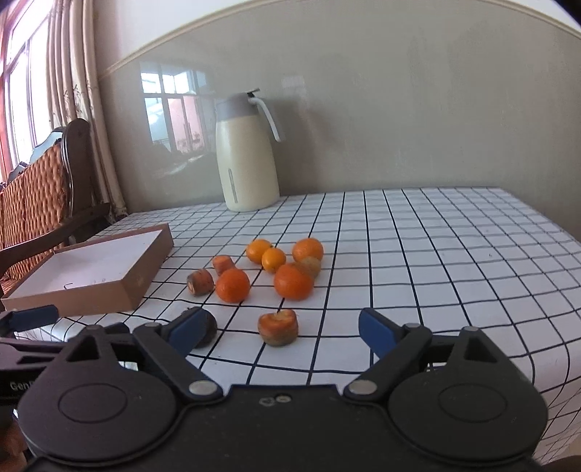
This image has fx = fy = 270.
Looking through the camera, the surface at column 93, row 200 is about 80.0 cm away.
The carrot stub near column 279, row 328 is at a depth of 22.1 cm.
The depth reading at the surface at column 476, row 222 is 37.6 cm.
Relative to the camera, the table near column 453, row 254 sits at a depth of 30.6 cm.
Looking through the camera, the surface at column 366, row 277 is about 30.3 cm away.
